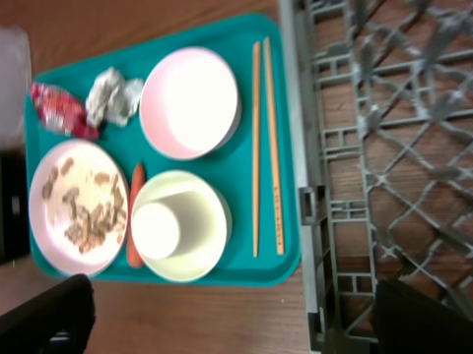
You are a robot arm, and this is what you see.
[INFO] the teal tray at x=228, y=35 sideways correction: left 0.8 cm
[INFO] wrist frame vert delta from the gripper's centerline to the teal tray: up 6.5 cm
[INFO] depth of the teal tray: 37.7 cm
